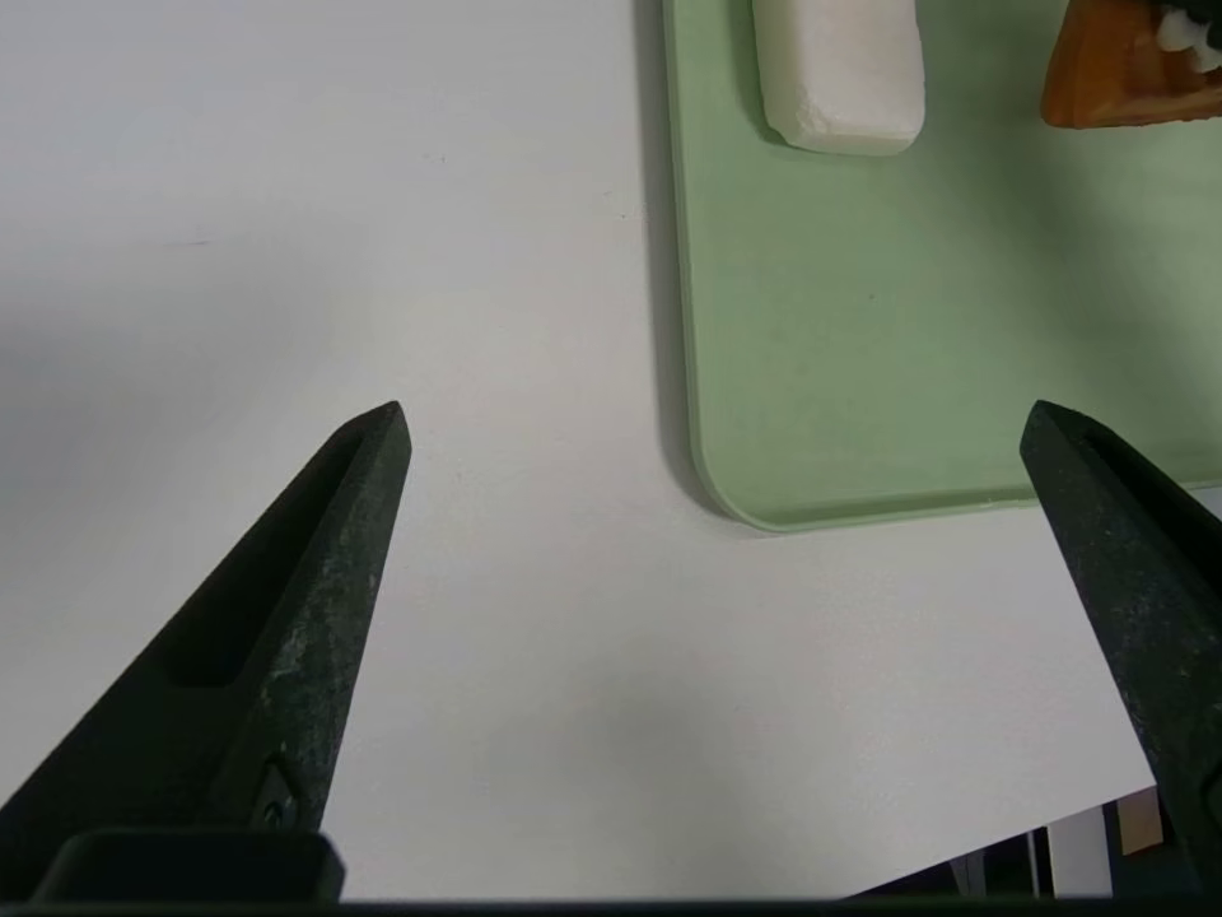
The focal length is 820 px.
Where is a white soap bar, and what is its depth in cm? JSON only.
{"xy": [840, 49], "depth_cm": 28.4}
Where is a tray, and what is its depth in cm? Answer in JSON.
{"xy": [965, 278], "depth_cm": 34.2}
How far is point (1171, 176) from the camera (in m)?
0.402
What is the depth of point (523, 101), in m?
0.266
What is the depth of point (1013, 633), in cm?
35.2
